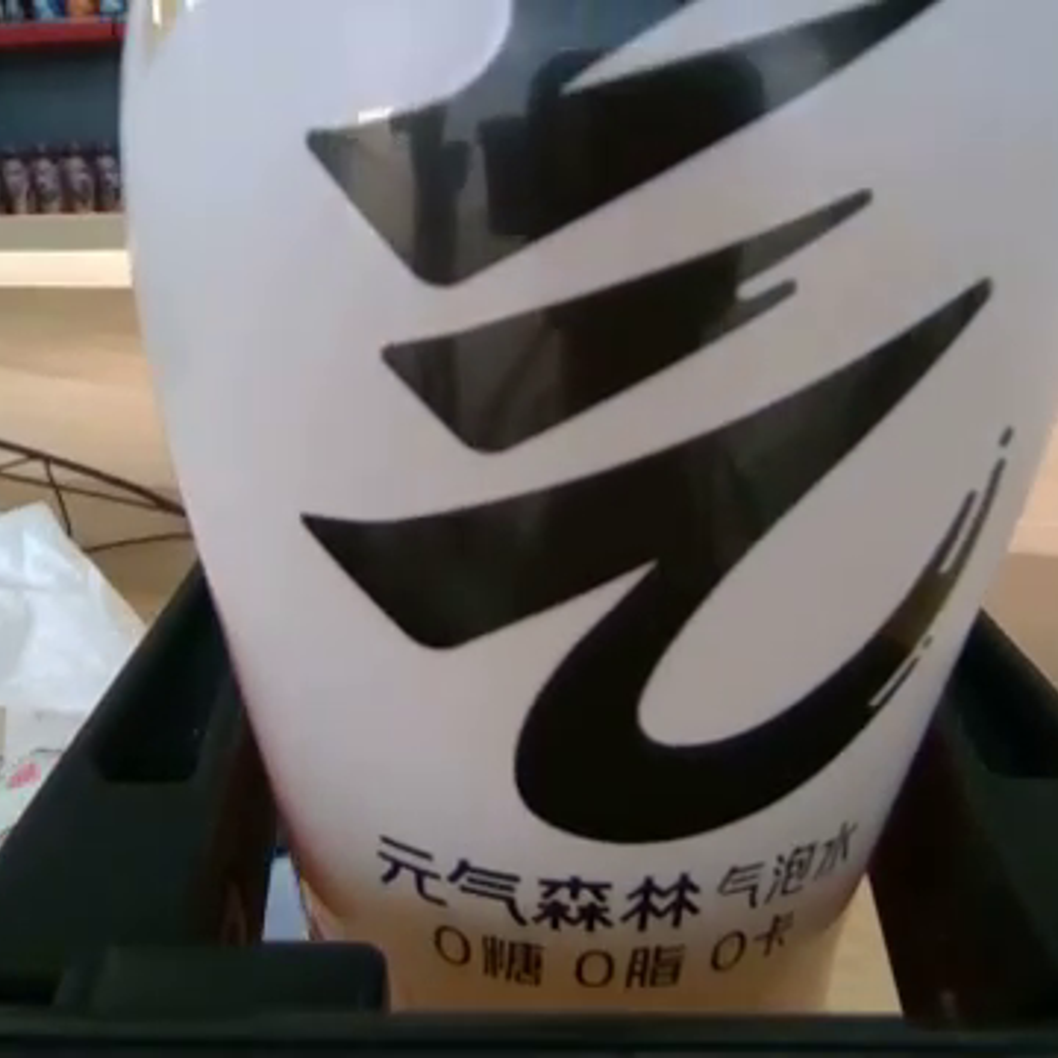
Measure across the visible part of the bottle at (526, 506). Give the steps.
Real size ~ 6.0 cm
Endpoints: (189, 506), (1021, 506)
Size in pixels = 1021 - 189 = 832 px
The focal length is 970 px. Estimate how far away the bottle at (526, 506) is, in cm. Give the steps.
Depth = focal length * real size / size in pixels = 970 * 6.0 / 832 = 7.0 cm
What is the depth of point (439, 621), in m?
0.064
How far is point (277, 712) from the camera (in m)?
0.078
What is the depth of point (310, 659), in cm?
7.1
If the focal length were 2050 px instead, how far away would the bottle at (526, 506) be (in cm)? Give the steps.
Depth = focal length * real size / size in pixels = 2050 * 6.0 / 832 = 14.8 cm
